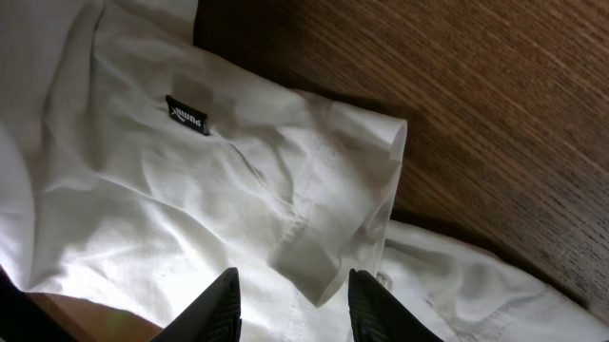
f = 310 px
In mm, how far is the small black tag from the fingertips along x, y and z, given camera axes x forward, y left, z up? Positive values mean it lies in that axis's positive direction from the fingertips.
(17, 42, 55)

